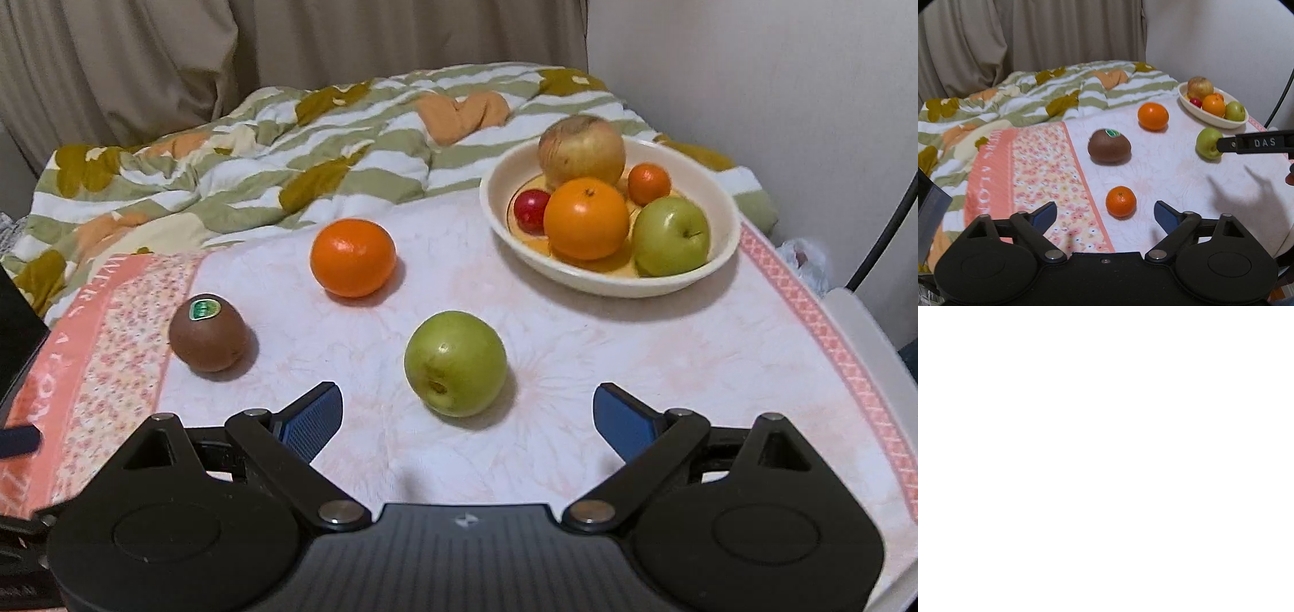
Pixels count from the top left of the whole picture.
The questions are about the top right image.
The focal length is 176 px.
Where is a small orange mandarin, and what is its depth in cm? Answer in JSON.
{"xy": [1120, 204], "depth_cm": 19.3}
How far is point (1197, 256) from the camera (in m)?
0.055
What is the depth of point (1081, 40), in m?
1.126
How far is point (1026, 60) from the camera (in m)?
1.063
